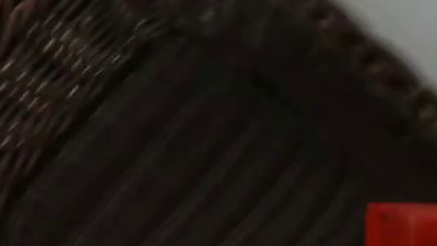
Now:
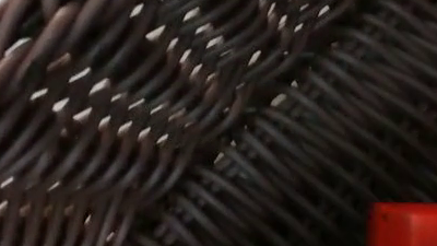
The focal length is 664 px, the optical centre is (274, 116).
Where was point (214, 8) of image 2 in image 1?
[37, 69]
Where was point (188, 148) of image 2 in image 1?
[38, 146]
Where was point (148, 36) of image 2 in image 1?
out of view
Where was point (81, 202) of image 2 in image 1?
out of view
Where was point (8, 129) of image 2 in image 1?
out of view
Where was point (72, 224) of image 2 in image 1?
out of view
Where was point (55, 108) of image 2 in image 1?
out of view
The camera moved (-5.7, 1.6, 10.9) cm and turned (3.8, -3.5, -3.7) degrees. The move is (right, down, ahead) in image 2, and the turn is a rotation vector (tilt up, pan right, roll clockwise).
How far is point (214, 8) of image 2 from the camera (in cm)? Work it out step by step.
Same point in image 1: (37, 69)
Lens distortion: small
Corrected for the turn = (37, 69) rotated by (-3.8, 3.5, 3.7) degrees = (84, 100)
Disparity in x = 84 - 214 = -130 px
Pixels from centre = 84 - 274 = -190 px
Depth = (focal length * move right - pixels from centre * move ahead) / disparity = (664 * (-5.7) - (-190) * 10.9) / (-130) = (-3784.8 - (-2071)) / (-130) = -1713.8 / (-130) = 13.2 cm
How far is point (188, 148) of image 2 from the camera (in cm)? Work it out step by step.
Same point in image 1: (38, 146)
Lens distortion: small
Corrected for the turn = (38, 146) rotated by (-3.8, 3.5, 3.7) degrees = (79, 175)
Disparity in x = 79 - 188 = -109 px
Pixels from centre = 79 - 274 = -195 px
Depth = (focal length * move right - pixels from centre * move ahead) / disparity = (664 * (-5.7) - (-195) * 10.9) / (-109) = (-3784.8 - (-2125.5)) / (-109) = -1659.3 / (-109) = 15.2 cm
